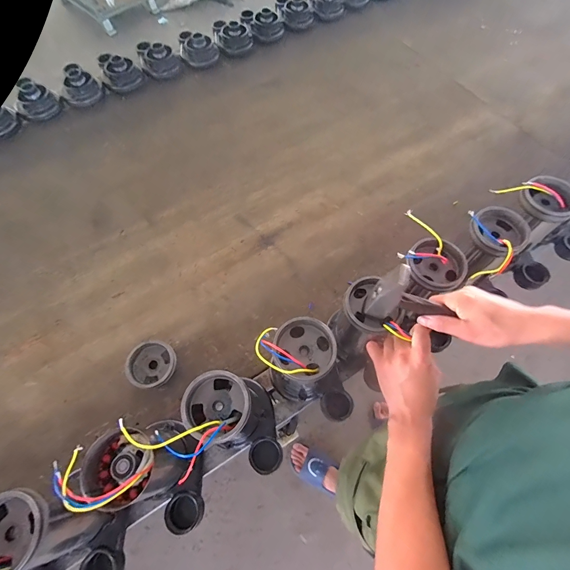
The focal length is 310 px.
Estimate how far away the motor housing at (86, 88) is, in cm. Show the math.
Edges: (74, 63), (74, 107)
True size ≈ 13.5 cm
Size in the image = 107 - 63 = 44 px
Distance from the camera = focal length × true size / size in the image = 310 × 13.5 / 44 = 95.1 cm
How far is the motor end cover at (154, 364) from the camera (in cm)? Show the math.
Edges: (124, 364), (177, 364)
True size ≈ 10.1 cm
Size in the image = 177 - 124 = 53 px
Distance from the camera = focal length × true size / size in the image = 310 × 10.1 / 53 = 59.1 cm
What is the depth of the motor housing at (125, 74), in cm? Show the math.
Edges: (103, 76), (146, 76)
True size ≈ 13.5 cm
Size in the image = 146 - 103 = 43 px
Distance from the camera = focal length × true size / size in the image = 310 × 13.5 / 43 = 97.3 cm
